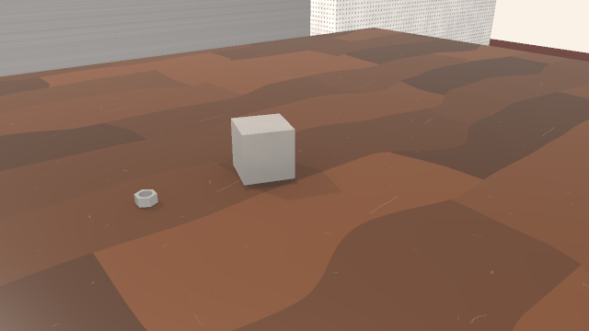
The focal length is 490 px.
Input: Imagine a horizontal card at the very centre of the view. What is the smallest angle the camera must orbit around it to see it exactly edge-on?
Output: 24 deg
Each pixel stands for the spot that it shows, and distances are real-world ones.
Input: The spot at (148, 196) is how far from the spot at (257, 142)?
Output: 60 millimeters
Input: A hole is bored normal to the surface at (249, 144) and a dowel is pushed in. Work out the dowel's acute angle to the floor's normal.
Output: 90 deg
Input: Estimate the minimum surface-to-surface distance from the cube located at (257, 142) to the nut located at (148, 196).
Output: 45 millimeters
